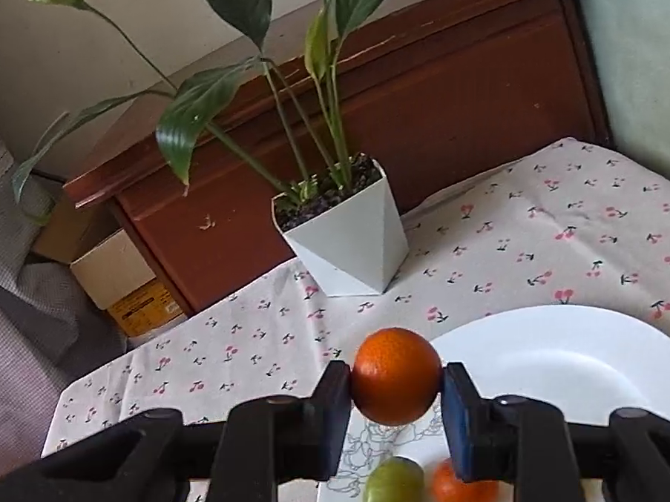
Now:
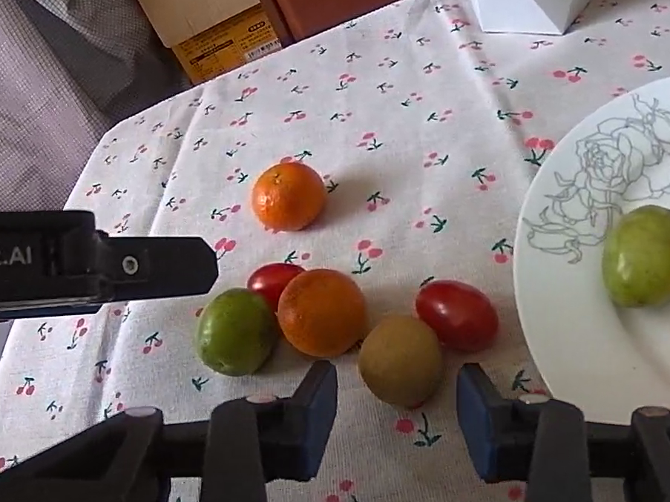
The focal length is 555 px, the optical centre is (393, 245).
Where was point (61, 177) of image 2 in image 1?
[32, 420]
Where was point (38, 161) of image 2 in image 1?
[11, 408]
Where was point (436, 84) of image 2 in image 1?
[290, 355]
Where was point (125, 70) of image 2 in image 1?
[70, 329]
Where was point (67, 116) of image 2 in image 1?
[29, 372]
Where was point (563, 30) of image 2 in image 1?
[382, 290]
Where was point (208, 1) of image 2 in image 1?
[128, 269]
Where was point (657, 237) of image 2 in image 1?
[387, 482]
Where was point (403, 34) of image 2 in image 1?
[271, 304]
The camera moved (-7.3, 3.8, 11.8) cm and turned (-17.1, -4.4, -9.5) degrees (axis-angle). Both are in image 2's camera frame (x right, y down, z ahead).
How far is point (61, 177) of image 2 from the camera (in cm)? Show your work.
Same point in image 1: (32, 420)
Lens distortion: too large to triangulate
Depth ≈ 48.9 cm
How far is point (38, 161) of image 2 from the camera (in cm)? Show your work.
Same point in image 1: (11, 408)
Lens distortion: too large to triangulate
Depth ≈ 47.0 cm
